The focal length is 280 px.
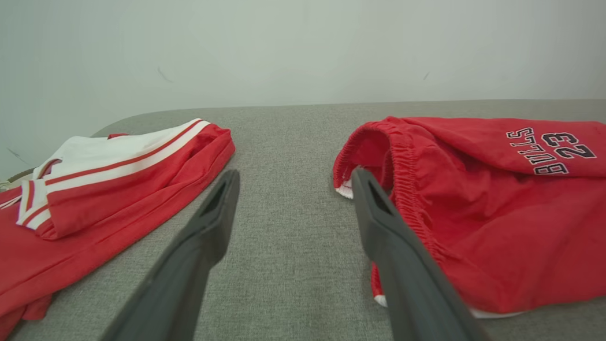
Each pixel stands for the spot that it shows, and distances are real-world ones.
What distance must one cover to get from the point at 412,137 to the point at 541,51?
0.597 metres

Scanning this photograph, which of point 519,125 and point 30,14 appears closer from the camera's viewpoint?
point 519,125

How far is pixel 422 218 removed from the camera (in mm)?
175

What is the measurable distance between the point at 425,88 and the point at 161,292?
642 millimetres

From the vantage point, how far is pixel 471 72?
0.584 m

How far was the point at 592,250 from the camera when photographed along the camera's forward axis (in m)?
0.187

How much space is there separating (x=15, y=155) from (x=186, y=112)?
54.2 cm

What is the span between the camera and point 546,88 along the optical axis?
1.994 feet

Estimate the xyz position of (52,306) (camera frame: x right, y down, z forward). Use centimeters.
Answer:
(-16.4, 9.0, 17.6)

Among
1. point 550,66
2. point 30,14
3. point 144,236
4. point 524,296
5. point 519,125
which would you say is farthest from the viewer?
point 550,66

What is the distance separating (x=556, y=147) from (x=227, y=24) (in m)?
0.521

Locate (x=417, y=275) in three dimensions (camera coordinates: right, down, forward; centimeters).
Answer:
(2.6, 2.4, 6.8)

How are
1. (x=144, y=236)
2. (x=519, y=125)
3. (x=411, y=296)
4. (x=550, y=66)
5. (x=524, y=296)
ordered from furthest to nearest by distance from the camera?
(x=550, y=66), (x=519, y=125), (x=144, y=236), (x=524, y=296), (x=411, y=296)

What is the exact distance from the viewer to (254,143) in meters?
0.322

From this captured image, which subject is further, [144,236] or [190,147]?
[190,147]

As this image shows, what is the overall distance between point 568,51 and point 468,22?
23.9 cm

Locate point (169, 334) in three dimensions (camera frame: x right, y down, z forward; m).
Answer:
(-0.027, 0.034, 0.058)

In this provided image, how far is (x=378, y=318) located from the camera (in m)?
0.171

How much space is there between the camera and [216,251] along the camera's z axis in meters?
0.084

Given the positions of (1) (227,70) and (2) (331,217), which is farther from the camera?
(1) (227,70)

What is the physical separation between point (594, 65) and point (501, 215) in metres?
0.659

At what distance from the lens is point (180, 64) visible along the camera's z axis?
547mm

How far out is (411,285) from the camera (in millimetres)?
67
